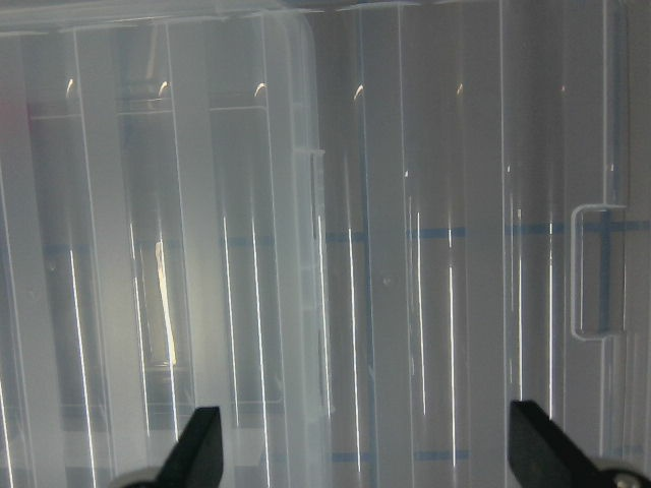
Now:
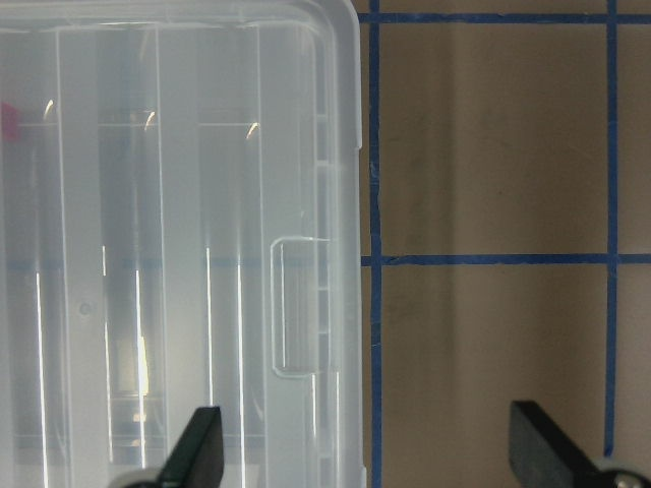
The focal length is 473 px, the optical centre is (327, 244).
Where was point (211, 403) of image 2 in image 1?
[234, 372]
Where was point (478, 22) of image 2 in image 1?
out of view
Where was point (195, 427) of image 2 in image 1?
on the gripper
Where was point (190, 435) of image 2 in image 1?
on the gripper
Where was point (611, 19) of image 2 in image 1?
out of view
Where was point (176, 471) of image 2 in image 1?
on the gripper
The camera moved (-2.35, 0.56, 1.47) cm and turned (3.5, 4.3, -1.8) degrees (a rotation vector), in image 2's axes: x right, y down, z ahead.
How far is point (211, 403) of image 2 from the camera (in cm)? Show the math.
Match in image 1: (234, 372)
Lens distortion: small
Corrected for the turn = (234, 372) rotated by (-3.5, -4.3, 1.8) degrees = (190, 403)
Shift in x = 190 - 211 = -21 px
Pixels from centre = 190 - 327 = -137 px
Depth = (focal length * move right - pixels from centre * move ahead) / shift = (473 * (-2.35) - (-137) * 1.47) / (-21) = (-1111.55 - (-201.39)) / (-21) = -910.16 / (-21) = 43.3 cm
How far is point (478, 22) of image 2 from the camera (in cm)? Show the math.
Match in image 1: out of view, so can't triangulate
Depth by eye ~ 45.6 cm
